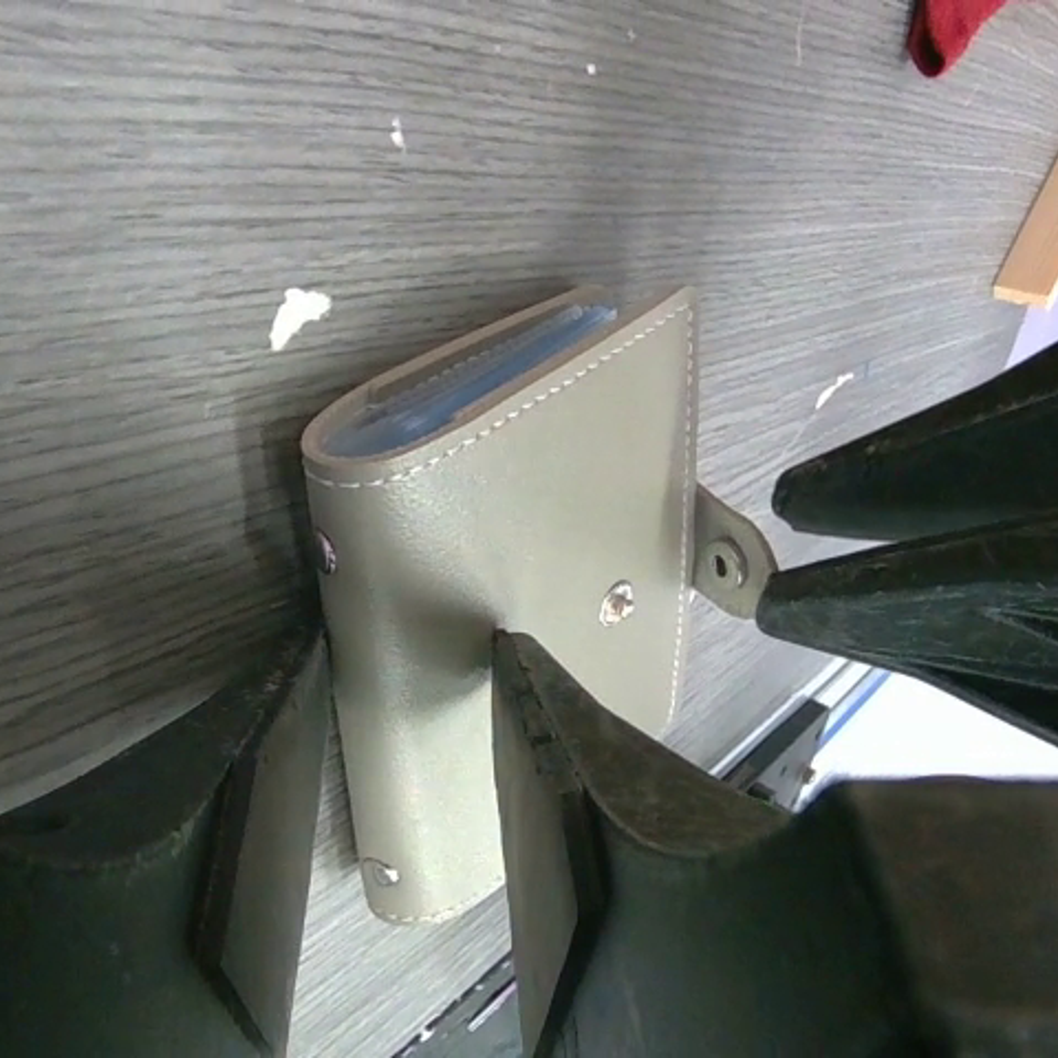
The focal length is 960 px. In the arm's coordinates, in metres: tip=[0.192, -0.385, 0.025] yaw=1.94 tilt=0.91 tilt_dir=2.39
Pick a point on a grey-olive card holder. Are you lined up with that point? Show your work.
Grey-olive card holder: at (521, 497)
Where the gripper would land if lowered vertically: (402, 649)
Error right in the image ≈ 0.016 m
Error up in the image ≈ 0.024 m
Image right, in the arm's axes = (cos(yaw), sin(yaw)) = (cos(1.94), sin(1.94)) = (-0.361, 0.933)
Image up, in the arm's axes = (-sin(yaw), cos(yaw)) = (-0.933, -0.361)
Move = error right × image right + error up × image up = 0.016 × (-0.361, 0.933) + 0.024 × (-0.933, -0.361) = (-0.028, 0.006) m
Goal = tip + move = (0.192, -0.385) + (-0.028, 0.006) = (0.164, -0.379) m
Distance to move = √((-0.028)² + 0.006²) = 0.029 m
Lined up (within 0.02 m)? 0.029 ≥ 0.02, so no
